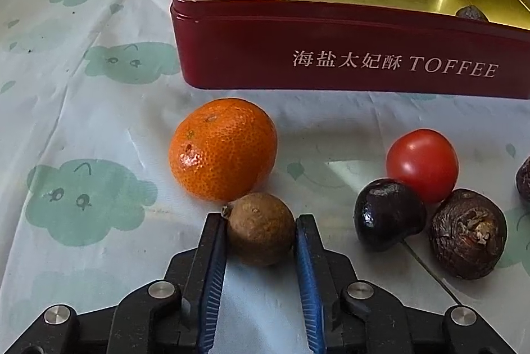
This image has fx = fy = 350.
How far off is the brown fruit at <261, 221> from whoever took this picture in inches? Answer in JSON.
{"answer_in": 4.3}
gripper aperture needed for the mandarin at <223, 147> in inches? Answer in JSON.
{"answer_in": 1.6}
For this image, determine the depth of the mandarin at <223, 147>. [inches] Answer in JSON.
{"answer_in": 4.7}
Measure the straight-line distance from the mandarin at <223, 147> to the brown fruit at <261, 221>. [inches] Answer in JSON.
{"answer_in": 1.1}
